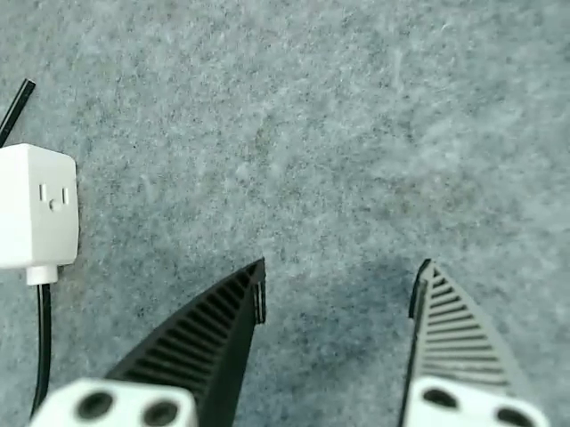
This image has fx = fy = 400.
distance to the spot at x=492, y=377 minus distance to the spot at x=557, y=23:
-2 inches
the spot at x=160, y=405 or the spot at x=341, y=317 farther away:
the spot at x=341, y=317
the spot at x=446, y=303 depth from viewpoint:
4 inches
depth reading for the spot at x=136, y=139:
7 inches
